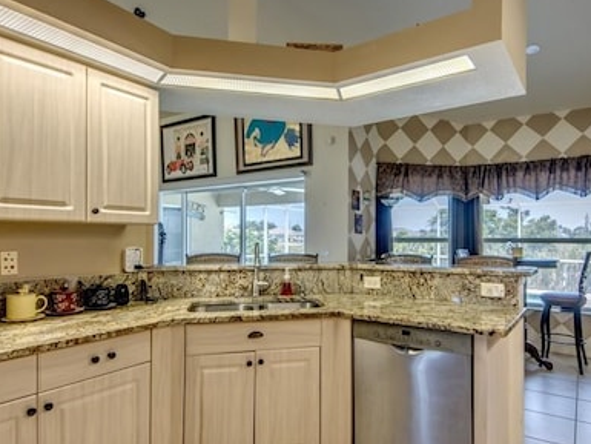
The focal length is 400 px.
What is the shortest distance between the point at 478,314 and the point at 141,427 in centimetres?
167

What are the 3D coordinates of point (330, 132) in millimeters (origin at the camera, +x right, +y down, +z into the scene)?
(399, -948, 4334)

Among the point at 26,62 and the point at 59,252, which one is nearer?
the point at 26,62

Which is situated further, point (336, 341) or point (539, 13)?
point (539, 13)

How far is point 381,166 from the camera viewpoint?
183 inches

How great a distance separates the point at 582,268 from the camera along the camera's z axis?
3878 millimetres

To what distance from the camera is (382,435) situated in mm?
1941

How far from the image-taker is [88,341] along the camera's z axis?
169 centimetres

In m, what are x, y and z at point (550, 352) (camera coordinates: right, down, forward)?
(2.88, 1.47, 4.27)

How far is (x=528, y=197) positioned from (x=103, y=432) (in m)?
4.60

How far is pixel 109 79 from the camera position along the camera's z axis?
2.14m

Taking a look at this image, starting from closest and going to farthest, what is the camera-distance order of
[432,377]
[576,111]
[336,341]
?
[432,377]
[336,341]
[576,111]

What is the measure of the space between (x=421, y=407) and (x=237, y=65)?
1.87 meters

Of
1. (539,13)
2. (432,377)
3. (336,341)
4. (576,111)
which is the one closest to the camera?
(432,377)

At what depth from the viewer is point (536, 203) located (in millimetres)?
4533

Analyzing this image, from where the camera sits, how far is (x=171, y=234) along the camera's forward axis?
248 inches

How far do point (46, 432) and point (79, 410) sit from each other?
12cm

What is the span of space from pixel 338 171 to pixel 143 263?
235 cm

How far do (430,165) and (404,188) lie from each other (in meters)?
0.49

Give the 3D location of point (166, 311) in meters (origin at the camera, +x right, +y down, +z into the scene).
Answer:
(-0.65, 0.46, 2.14)

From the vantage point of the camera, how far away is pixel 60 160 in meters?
1.97

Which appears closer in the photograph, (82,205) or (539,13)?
(82,205)

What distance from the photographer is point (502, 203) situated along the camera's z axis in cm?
469
